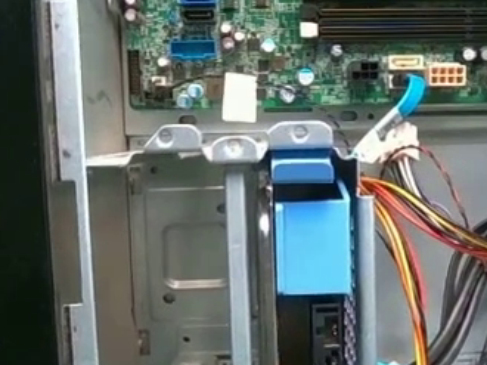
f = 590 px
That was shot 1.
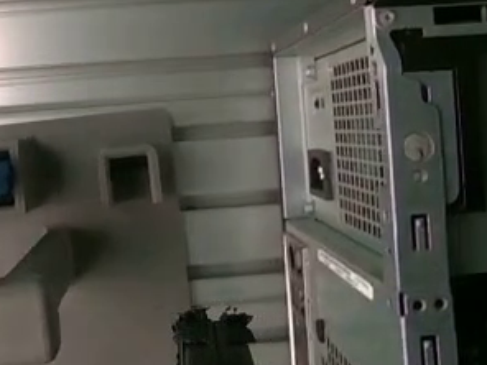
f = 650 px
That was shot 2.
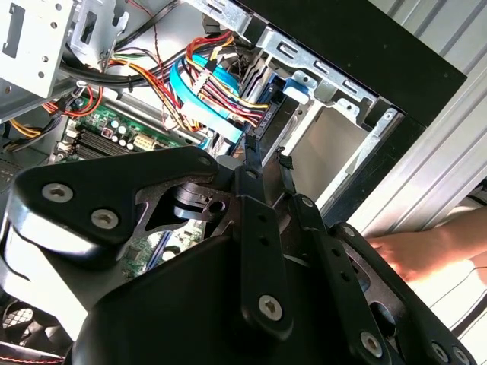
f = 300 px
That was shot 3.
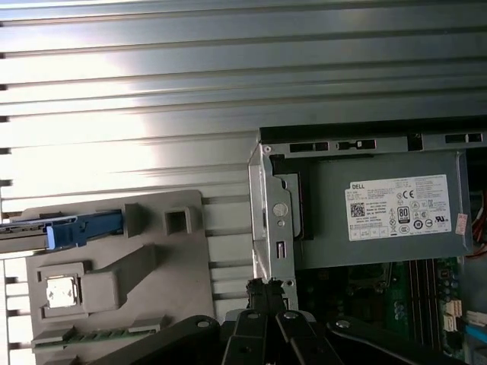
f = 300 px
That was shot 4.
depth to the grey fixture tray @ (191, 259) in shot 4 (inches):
14.4
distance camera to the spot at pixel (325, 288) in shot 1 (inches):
6.4
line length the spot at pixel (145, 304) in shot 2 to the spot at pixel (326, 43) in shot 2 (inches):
7.0
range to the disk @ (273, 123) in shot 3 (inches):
8.3
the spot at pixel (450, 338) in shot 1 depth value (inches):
10.0
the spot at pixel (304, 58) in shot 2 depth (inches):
13.8
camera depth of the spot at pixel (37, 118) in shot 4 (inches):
14.6
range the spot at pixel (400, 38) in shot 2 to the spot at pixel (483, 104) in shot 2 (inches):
1.5
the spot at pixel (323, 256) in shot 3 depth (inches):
3.5
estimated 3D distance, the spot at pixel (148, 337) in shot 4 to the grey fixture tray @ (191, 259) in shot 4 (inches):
10.7
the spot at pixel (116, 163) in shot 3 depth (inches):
3.4
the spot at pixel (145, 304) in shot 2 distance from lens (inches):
14.6
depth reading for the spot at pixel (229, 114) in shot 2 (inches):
14.8
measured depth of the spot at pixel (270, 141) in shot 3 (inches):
8.5
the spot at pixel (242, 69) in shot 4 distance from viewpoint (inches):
14.9
